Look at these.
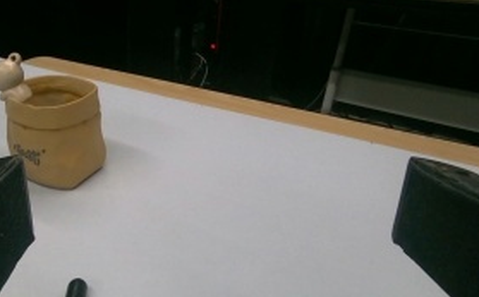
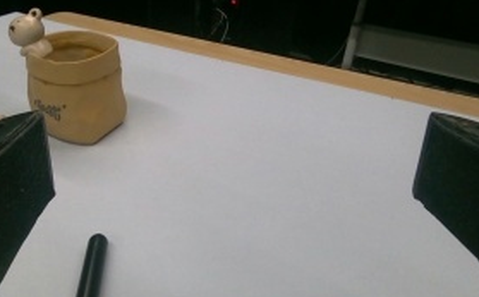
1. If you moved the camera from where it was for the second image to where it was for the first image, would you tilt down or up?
up
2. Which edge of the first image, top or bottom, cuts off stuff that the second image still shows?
bottom
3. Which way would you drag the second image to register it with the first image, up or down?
down
